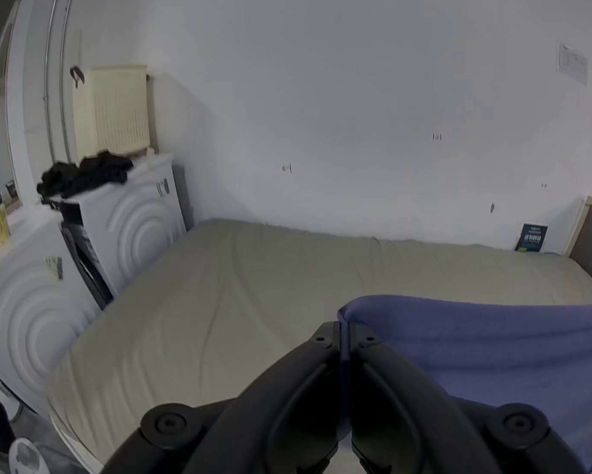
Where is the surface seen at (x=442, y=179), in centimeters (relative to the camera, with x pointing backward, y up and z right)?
(-89.2, 24.3, 61.6)

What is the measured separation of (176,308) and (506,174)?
1.403 m

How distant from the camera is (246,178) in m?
1.175

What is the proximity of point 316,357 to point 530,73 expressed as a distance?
1239 millimetres

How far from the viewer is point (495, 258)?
834 mm

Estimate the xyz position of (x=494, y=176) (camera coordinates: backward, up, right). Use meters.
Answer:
(-0.798, 0.257, 0.852)

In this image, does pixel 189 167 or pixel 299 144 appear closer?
pixel 299 144

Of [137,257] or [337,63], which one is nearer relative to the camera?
[337,63]

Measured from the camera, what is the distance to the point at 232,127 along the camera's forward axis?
1.061 metres

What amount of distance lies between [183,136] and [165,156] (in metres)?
0.152

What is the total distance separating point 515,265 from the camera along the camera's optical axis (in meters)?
0.776

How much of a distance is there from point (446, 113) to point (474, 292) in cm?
70.6

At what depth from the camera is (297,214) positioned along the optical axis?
3.902ft

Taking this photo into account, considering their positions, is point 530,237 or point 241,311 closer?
point 241,311

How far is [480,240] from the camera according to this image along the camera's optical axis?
0.966 m

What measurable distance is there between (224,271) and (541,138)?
57.25 inches

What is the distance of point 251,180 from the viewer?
1175 millimetres

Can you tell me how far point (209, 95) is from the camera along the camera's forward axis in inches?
39.74

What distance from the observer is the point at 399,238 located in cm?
109.2

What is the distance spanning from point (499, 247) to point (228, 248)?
1.312m

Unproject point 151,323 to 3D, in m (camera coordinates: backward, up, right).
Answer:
(-0.674, -0.274, -0.465)
